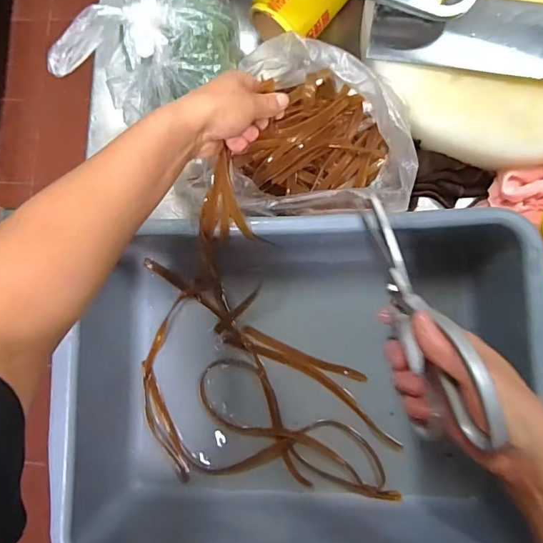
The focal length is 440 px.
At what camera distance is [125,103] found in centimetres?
52.3

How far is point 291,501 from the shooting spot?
57.6cm

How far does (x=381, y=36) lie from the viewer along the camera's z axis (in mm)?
530

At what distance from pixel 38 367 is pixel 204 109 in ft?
0.758

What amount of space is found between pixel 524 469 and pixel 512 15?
0.485 meters

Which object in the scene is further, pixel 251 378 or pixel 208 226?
pixel 251 378

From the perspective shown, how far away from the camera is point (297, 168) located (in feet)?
1.776

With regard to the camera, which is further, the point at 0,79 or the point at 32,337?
the point at 0,79

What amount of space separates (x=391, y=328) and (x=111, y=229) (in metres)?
0.235

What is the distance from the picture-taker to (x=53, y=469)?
0.477m

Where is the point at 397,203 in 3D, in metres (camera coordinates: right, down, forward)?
(0.137, -0.075, 0.479)

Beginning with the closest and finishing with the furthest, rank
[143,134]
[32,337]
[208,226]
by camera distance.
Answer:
[32,337] < [143,134] < [208,226]

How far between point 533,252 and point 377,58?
287 mm

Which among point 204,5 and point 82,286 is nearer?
point 82,286

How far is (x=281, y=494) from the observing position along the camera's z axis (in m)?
0.584

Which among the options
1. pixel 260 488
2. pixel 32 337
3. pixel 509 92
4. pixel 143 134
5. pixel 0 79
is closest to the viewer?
pixel 32 337

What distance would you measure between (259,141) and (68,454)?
40.9 cm

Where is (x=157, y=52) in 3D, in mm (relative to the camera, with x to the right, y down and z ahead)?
(-123, -237, 462)

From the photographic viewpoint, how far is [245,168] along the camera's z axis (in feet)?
1.806

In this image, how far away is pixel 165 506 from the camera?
0.568 metres

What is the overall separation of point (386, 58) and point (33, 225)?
17.31 inches

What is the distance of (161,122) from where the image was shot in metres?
0.345

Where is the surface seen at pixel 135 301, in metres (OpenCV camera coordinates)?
(-0.185, 0.038, 0.609)
